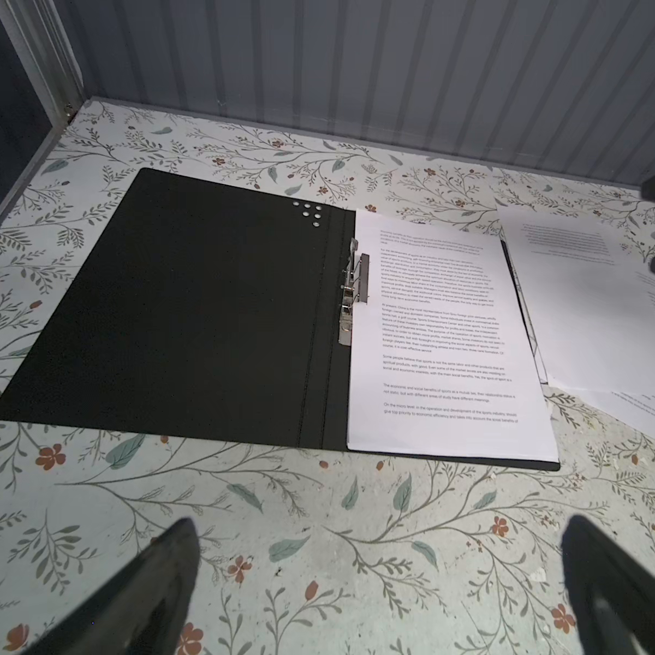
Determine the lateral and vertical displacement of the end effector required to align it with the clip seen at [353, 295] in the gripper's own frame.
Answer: left by 0.024m / down by 0.068m
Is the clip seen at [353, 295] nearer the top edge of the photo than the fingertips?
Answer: yes
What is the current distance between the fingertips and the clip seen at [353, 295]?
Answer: 0.333m
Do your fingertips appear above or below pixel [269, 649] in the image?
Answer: above
